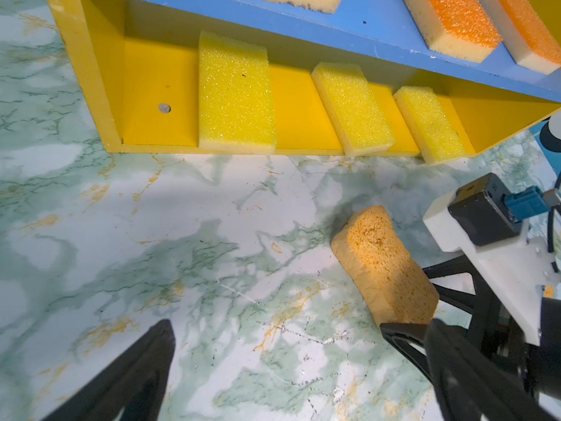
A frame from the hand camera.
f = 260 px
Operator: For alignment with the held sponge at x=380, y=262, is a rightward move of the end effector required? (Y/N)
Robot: Y.
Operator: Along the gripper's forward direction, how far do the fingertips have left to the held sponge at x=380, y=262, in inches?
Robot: Roughly 4.9 inches ahead of the tips.
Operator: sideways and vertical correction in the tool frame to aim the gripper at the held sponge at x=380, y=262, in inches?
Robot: Move 3.2 inches to the right and 3.1 inches down.
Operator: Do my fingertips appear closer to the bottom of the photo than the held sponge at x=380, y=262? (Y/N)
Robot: Y.
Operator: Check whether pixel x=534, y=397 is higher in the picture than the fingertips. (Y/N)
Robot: N.
